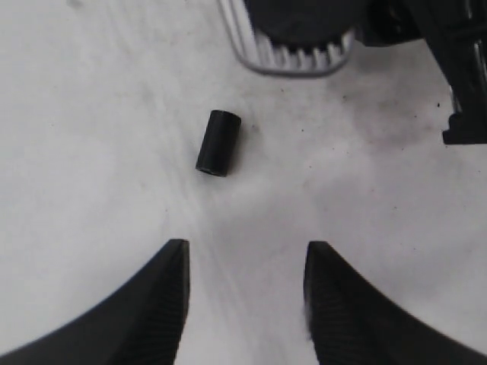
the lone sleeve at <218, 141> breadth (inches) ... 0.7
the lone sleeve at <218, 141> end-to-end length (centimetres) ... 3.5
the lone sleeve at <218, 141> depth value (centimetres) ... 19.7
